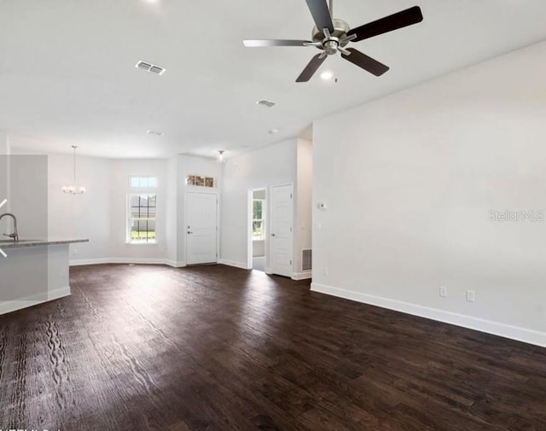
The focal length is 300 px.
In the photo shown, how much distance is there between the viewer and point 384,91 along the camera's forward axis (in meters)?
4.36

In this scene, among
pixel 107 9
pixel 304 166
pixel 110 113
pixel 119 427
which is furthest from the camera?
pixel 304 166

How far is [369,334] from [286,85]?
3415mm

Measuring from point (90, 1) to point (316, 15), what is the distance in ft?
6.47

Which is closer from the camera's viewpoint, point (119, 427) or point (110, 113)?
point (119, 427)

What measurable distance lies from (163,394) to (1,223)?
22.1ft

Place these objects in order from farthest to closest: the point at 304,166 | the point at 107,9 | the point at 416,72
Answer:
the point at 304,166, the point at 416,72, the point at 107,9

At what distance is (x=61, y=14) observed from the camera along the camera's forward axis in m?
2.70

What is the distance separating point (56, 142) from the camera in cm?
712

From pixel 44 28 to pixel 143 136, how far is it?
3.82 metres

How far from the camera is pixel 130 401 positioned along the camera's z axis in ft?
7.11

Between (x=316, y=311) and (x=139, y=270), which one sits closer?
(x=316, y=311)

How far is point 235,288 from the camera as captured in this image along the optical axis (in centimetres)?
580

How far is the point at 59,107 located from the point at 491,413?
21.5 ft

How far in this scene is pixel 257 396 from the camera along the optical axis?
223 centimetres

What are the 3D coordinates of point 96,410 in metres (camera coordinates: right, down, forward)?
(-1.22, 1.36, 2.06)

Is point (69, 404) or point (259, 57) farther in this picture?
point (259, 57)

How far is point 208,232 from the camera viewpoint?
8953mm

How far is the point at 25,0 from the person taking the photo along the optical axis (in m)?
2.54

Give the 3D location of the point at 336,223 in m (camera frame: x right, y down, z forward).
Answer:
(1.12, 0.14, 5.23)

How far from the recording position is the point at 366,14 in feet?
8.88

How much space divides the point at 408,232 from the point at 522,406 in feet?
7.93

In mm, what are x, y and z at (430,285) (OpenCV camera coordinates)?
(2127, 945, 4004)
